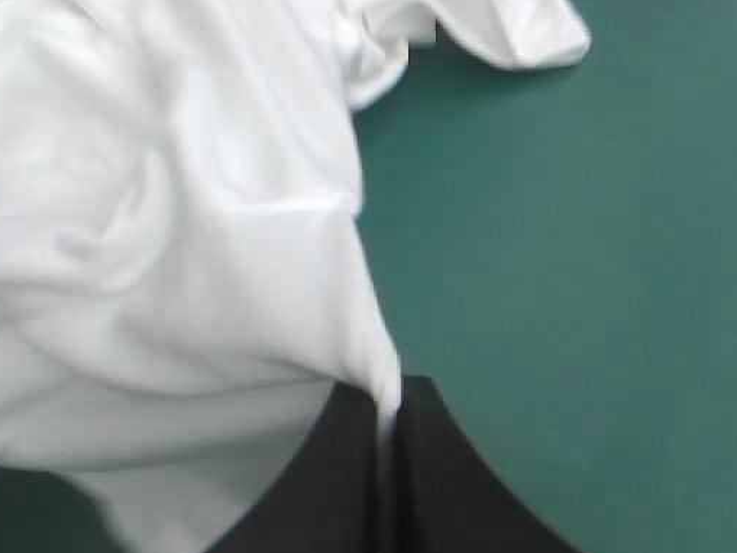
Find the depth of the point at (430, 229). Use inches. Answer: Around 11.6 in.
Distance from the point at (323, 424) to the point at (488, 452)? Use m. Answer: They're about 0.181 m apart.
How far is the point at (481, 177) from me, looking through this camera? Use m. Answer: I'd say 0.302 m.
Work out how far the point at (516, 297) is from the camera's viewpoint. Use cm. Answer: Estimated at 28.7 cm.
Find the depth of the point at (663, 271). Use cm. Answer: It's roughly 29.2 cm from the lens.
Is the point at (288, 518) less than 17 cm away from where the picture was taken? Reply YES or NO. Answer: YES
